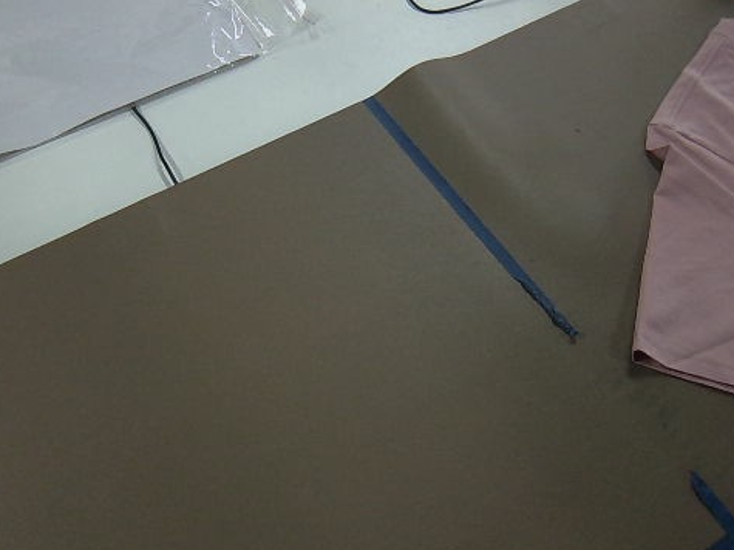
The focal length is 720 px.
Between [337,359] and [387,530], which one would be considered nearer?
[387,530]

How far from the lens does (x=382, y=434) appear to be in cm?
43.6

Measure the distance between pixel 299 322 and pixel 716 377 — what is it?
0.884 ft

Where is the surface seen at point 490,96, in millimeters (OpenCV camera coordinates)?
(99, -143, 583)

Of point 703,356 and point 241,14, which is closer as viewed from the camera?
point 703,356

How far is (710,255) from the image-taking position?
0.504m

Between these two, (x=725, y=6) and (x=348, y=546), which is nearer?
(x=348, y=546)

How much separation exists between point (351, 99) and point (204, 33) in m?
0.181

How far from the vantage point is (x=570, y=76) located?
59.5 centimetres

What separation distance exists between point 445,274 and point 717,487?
0.694ft

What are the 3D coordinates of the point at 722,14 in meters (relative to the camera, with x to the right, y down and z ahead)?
(0.310, -0.227, 0.636)

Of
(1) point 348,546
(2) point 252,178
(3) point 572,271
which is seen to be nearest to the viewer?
(1) point 348,546

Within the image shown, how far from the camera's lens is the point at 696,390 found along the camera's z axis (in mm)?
452

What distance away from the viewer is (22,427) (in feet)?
1.433

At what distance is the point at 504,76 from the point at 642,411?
0.967 feet

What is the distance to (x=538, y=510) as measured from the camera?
16.26 inches

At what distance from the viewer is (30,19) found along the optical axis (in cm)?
76.8

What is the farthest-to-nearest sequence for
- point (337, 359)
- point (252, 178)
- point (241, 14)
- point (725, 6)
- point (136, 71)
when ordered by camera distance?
1. point (241, 14)
2. point (136, 71)
3. point (725, 6)
4. point (252, 178)
5. point (337, 359)

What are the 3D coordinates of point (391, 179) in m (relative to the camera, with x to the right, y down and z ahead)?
(0.018, -0.071, 0.538)

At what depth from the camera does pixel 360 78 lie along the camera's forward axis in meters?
0.741

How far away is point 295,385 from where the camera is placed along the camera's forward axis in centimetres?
45.3

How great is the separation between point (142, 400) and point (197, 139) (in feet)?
1.070

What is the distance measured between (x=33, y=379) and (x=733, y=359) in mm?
448
